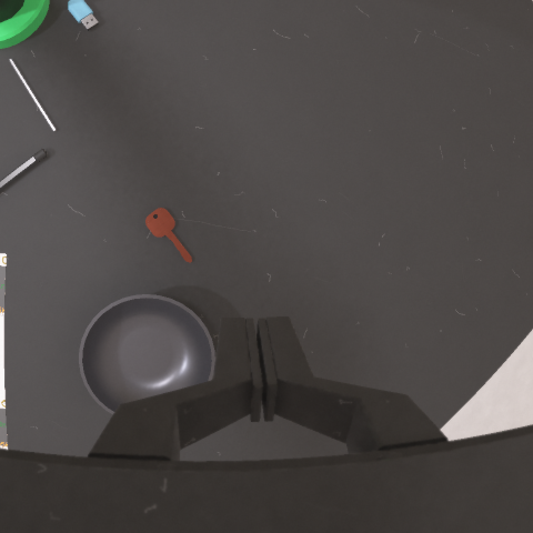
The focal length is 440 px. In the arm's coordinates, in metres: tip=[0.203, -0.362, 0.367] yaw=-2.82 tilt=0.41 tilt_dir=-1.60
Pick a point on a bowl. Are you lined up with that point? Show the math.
Bowl: at (143, 350)
Spot straight below the gripper: (177, 253)
Error right in the image ≈ -0.033 m
Error up in the image ≈ -0.085 m
Image right, in the arm's axes = (cos(yaw), sin(yaw)) = (cos(-2.82), sin(-2.82)) = (-0.949, -0.316)
Image up, in the arm's axes = (-sin(yaw), cos(yaw)) = (0.316, -0.949)
Move = error right × image right + error up × image up = -0.033 × (-0.949, -0.316) + (-0.085) × (0.316, -0.949) = (0.004, 0.091) m
New position = tip + move = (0.203, -0.362) + (0.004, 0.091) = (0.207, -0.271) m
Distance to move = √(0.004² + 0.091²) = 0.091 m
Lined up (within 0.02 m)? 0.091 ≥ 0.02, so no
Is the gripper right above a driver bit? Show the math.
Driver bit: at (32, 96)
Spot straight below the gripper: (177, 253)
Error right in the image ≈ -0.129 m
Error up in the image ≈ 0.143 m
Image right, in the arm's axes = (cos(yaw), sin(yaw)) = (cos(-2.82), sin(-2.82)) = (-0.949, -0.316)
Image up, in the arm's axes = (-sin(yaw), cos(yaw)) = (0.316, -0.949)
Move = error right × image right + error up × image up = -0.129 × (-0.949, -0.316) + 0.143 × (0.316, -0.949) = (0.168, -0.095) m
New position = tip + move = (0.203, -0.362) + (0.168, -0.095) = (0.371, -0.457) m
Distance to move = √(0.168² + (-0.095)²) = 0.193 m
Lined up (within 0.02 m)? 0.193 ≥ 0.02, so no
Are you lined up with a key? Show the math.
Key: at (164, 229)
Spot straight below the gripper: (177, 253)
Error right in the image ≈ -0.011 m
Error up in the image ≈ 0.022 m
Image right, in the arm's axes = (cos(yaw), sin(yaw)) = (cos(-2.82), sin(-2.82)) = (-0.949, -0.316)
Image up, in the arm's axes = (-sin(yaw), cos(yaw)) = (0.316, -0.949)
Move = error right × image right + error up × image up = -0.011 × (-0.949, -0.316) + 0.022 × (0.316, -0.949) = (0.017, -0.017) m
New position = tip + move = (0.203, -0.362) + (0.017, -0.017) = (0.220, -0.379) m
Distance to move = √(0.017² + (-0.017)²) = 0.024 m
Lined up (within 0.02 m)? 0.024 ≥ 0.02, so no
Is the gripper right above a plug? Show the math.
Plug: at (82, 13)
Spot straight below the gripper: (177, 253)
Error right in the image ≈ -0.087 m
Error up in the image ≈ 0.221 m
Image right, in the arm's axes = (cos(yaw), sin(yaw)) = (cos(-2.82), sin(-2.82)) = (-0.949, -0.316)
Image up, in the arm's axes = (-sin(yaw), cos(yaw)) = (0.316, -0.949)
Move = error right × image right + error up × image up = -0.087 × (-0.949, -0.316) + 0.221 × (0.316, -0.949) = (0.152, -0.182) m
New position = tip + move = (0.203, -0.362) + (0.152, -0.182) = (0.355, -0.544) m
Distance to move = √(0.152² + (-0.182)²) = 0.237 m
Lined up (within 0.02 m)? 0.237 ≥ 0.02, so no
